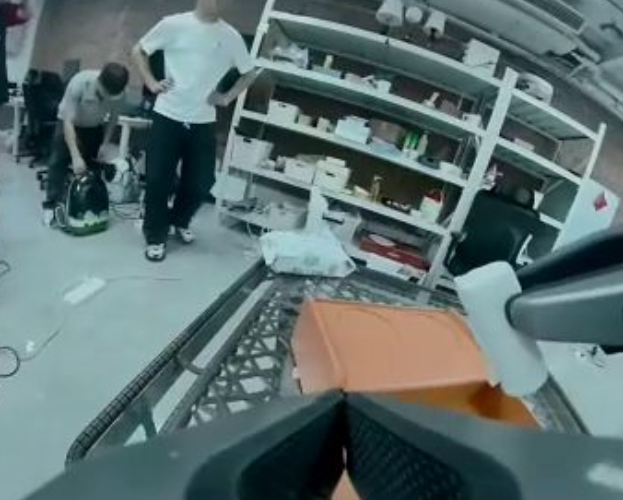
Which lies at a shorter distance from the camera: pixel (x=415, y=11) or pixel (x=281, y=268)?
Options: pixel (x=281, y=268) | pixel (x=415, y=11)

pixel (x=281, y=268)

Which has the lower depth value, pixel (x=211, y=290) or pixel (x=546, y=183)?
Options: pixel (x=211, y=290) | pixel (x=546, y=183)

pixel (x=211, y=290)

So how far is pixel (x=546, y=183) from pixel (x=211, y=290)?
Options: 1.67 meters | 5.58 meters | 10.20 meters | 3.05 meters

3.05 meters

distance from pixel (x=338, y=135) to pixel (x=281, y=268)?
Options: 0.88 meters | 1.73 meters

1.73 meters

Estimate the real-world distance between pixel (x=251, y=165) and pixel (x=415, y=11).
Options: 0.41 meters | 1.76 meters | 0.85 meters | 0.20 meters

1.76 meters

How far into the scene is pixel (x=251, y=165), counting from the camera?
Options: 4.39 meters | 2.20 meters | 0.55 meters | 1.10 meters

2.20 meters

